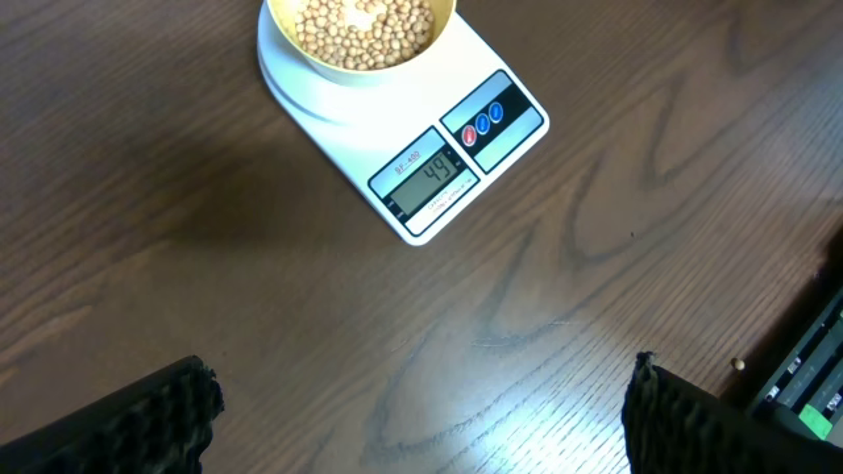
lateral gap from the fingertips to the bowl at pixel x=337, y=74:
Left 0.055 m.
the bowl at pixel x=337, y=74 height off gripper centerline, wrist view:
Up 0.046 m.
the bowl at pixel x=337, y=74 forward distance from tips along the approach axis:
0.215 m.
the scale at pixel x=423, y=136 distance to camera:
0.321 m.
